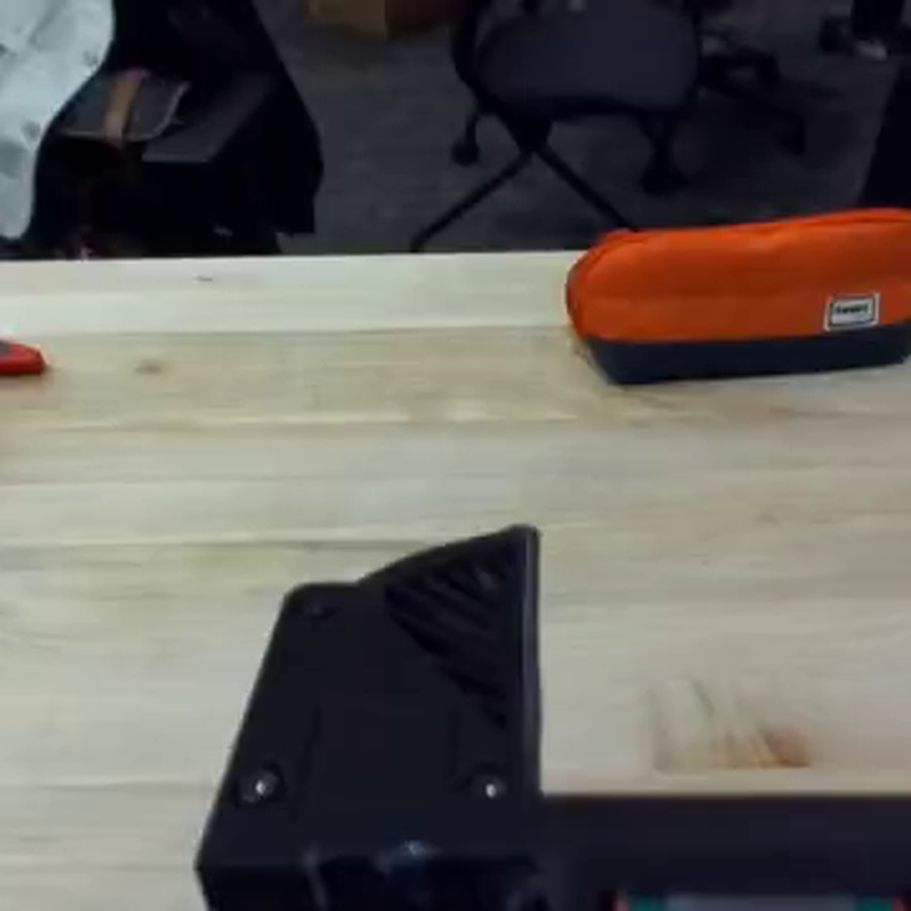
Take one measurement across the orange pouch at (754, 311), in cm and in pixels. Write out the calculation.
Real span: about 9.3 cm
Opposite edges: (746, 223), (760, 372)
Span in the image = sqrt((760 - 746)^2 + (372 - 223)^2) = 150 px
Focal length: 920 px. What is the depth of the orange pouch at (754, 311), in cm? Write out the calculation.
Depth = focal length * real span / span in the image = 920 * 9.3 / 150 = 57.0 cm
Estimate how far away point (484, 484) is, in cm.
53.4
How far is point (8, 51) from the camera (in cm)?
100.3
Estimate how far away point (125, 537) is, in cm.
51.4
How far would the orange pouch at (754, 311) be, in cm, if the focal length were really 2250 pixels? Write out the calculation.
Depth = focal length * real span / span in the image = 2250 * 9.3 / 150 = 139.5 cm
